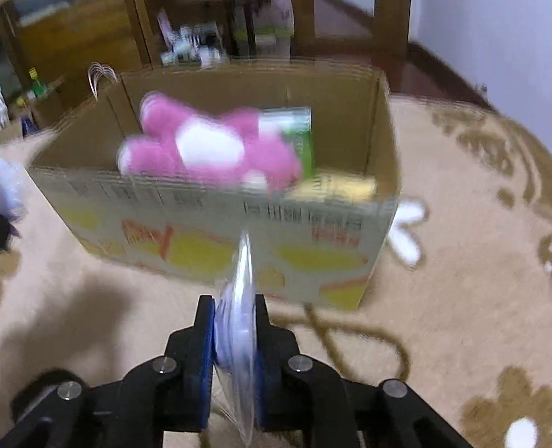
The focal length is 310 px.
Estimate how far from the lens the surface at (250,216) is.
15.1 centimetres
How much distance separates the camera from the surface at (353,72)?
21.6 centimetres
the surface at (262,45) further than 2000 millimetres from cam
No
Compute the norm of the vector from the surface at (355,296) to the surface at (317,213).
8.1 centimetres
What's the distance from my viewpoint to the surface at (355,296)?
19.2 centimetres
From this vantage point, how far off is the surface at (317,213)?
13.9 centimetres
